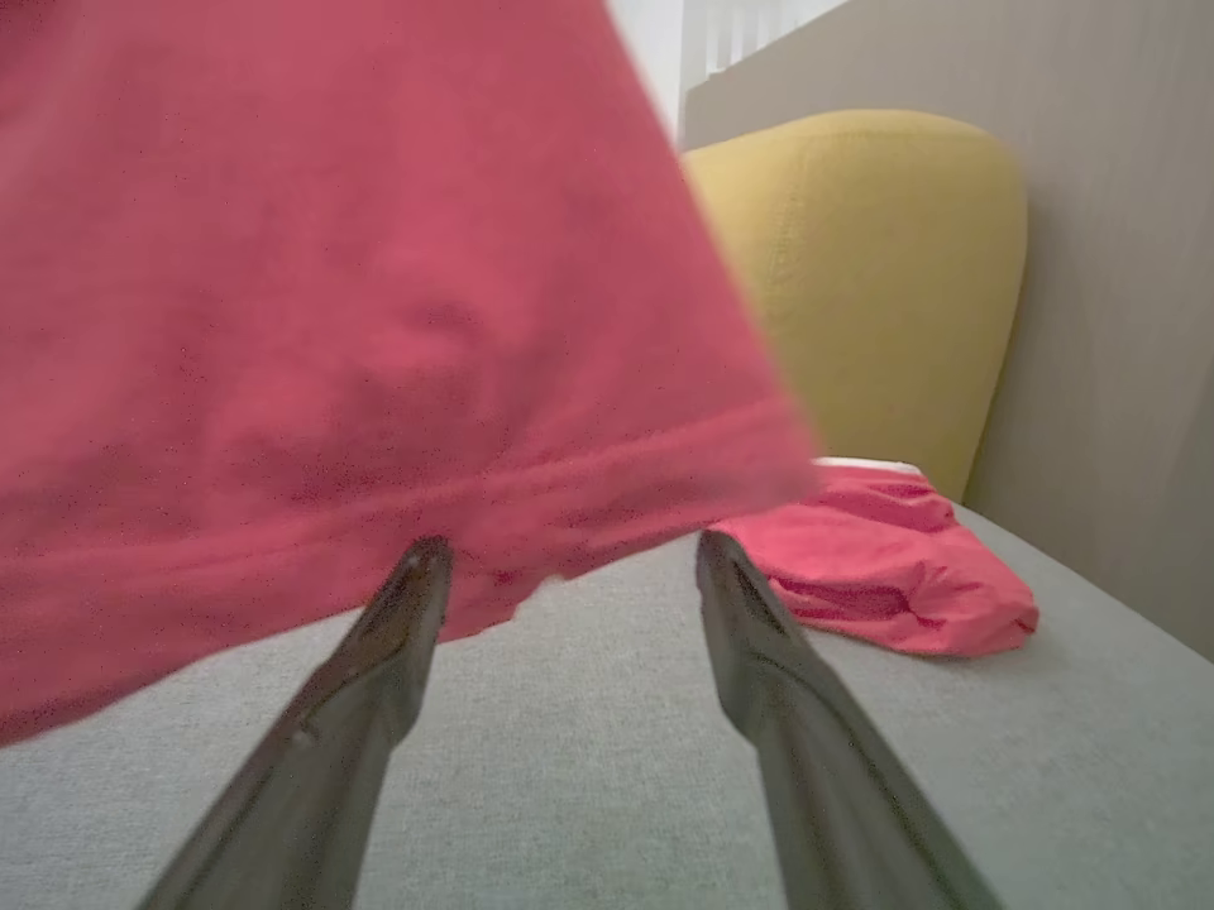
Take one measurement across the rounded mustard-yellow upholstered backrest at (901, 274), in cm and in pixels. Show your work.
Actual size ≈ 38.1 cm
Edges: (825, 114), (980, 438)
Size in the image = √((980 - 825)² + (438 - 114)²) = 359 px
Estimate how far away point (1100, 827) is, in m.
0.223
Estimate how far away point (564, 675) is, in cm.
28.3
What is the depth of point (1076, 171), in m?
0.582
